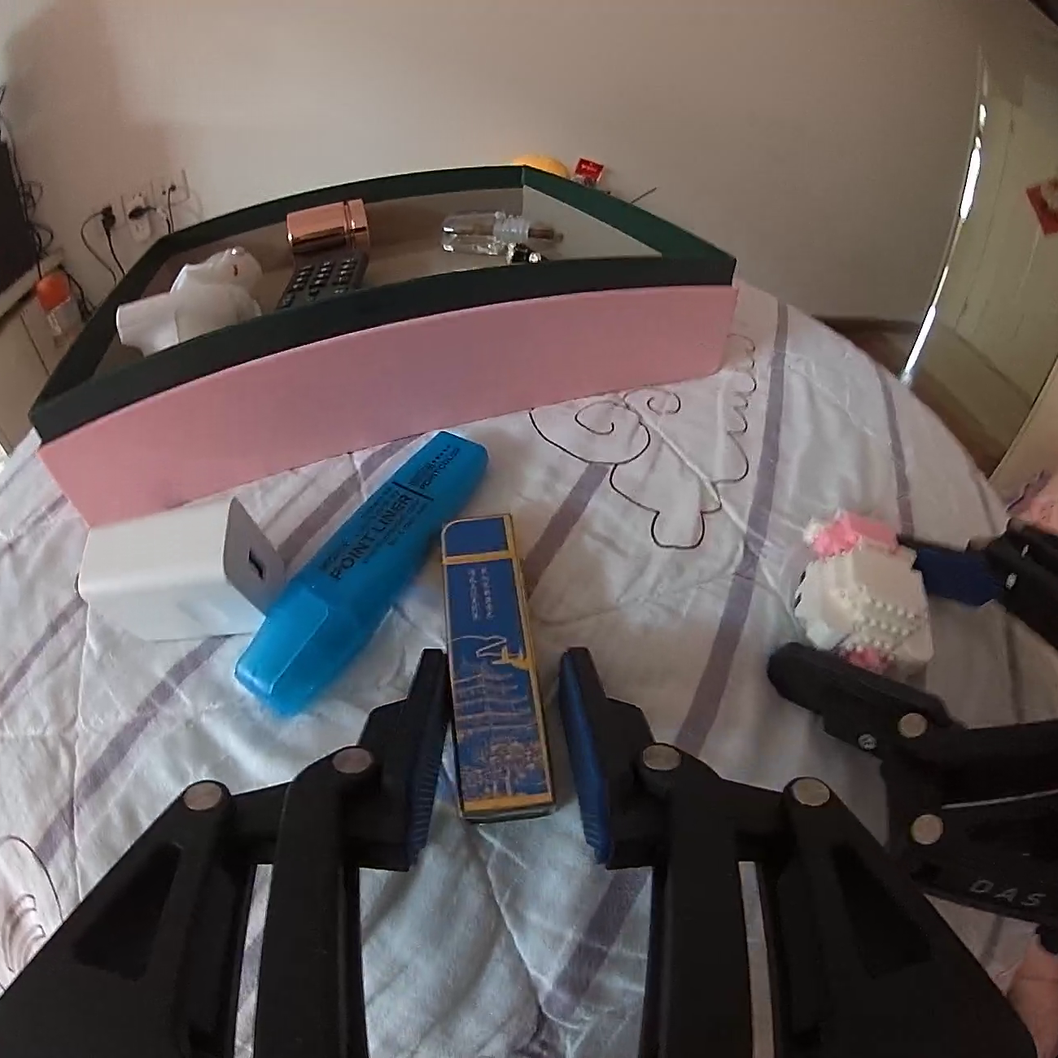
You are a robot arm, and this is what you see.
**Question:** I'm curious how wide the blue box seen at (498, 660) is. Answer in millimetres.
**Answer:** 18 millimetres

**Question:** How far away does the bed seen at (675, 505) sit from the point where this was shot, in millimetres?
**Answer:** 155 millimetres

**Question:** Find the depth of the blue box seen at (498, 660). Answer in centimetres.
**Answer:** 10.7 centimetres

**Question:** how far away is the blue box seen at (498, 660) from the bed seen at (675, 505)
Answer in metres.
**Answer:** 0.083 metres

